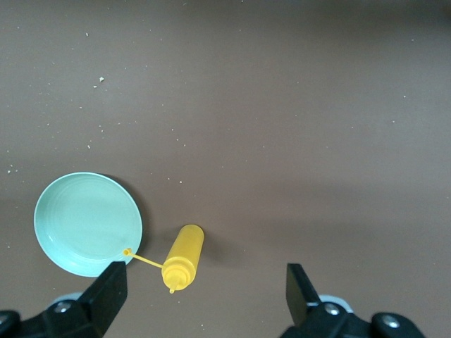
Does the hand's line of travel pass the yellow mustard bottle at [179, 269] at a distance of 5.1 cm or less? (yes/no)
No
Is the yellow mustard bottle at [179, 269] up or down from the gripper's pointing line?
Down
